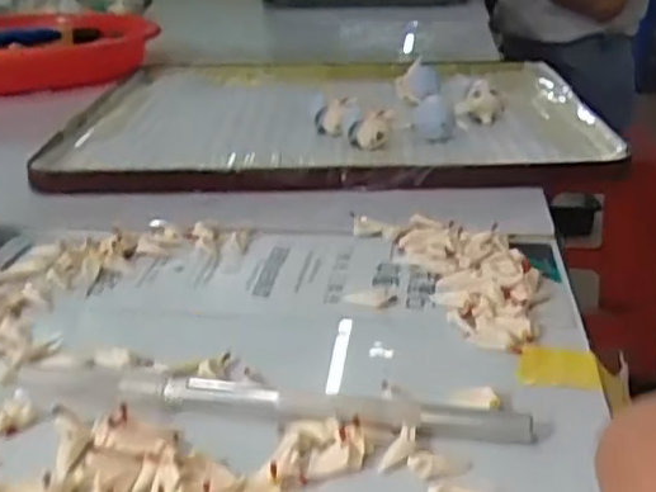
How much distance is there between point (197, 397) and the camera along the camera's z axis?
8.96 inches

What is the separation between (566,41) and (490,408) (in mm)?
1201

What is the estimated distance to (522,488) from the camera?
198mm

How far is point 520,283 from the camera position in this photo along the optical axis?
0.941 ft

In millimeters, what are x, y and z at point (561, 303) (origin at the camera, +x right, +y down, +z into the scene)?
(83, 20, 279)

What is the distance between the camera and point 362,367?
0.813 ft

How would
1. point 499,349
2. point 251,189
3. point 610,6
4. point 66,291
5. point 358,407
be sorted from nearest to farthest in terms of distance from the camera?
point 358,407 → point 499,349 → point 66,291 → point 251,189 → point 610,6

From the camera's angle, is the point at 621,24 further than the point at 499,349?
Yes

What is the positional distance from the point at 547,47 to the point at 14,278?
47.15 inches

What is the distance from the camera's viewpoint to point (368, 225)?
0.337 m

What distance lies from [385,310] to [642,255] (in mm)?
1411

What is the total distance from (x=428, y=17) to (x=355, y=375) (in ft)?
2.751

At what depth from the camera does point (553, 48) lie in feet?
4.375

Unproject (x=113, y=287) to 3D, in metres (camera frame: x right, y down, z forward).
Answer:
(-0.082, 0.016, 0.309)

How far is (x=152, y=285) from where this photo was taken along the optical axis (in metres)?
0.310

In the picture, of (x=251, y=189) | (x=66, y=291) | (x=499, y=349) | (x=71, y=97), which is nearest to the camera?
(x=499, y=349)

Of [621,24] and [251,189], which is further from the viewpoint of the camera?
[621,24]

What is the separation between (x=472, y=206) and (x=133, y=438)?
22.8 centimetres

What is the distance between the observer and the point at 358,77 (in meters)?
0.575

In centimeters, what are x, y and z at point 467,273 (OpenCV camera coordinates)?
(5.2, 1.0, 29.6)

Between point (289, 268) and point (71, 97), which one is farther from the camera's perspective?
point (71, 97)

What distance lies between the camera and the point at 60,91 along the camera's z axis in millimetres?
594

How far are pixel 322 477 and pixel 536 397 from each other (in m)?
0.070
